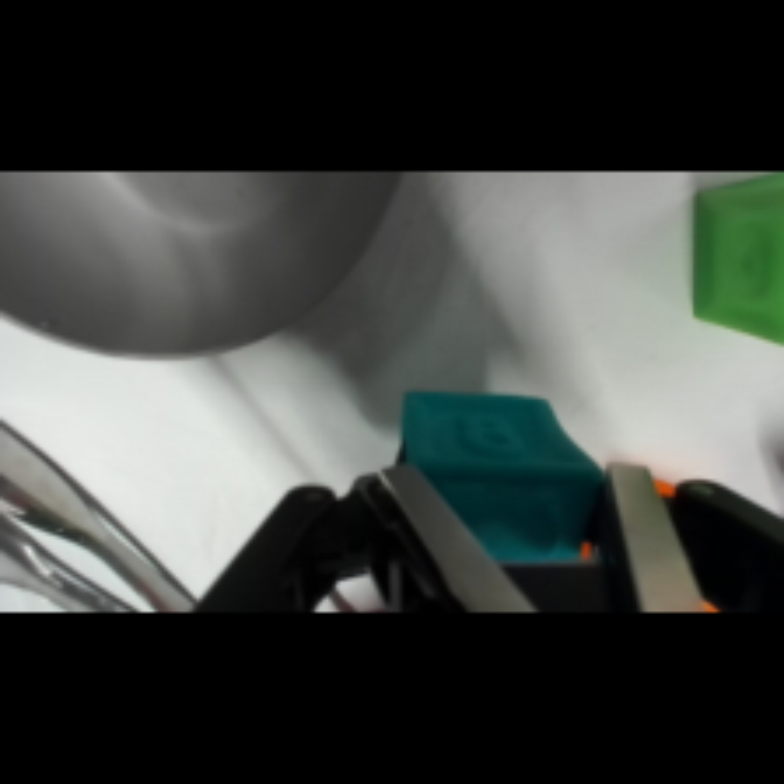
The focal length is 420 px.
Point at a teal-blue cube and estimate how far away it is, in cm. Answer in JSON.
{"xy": [509, 467], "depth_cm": 11.6}
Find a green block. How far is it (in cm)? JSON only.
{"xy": [740, 229], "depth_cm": 16.4}
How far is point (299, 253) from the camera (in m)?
0.163
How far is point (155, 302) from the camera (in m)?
0.166
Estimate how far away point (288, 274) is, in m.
0.159
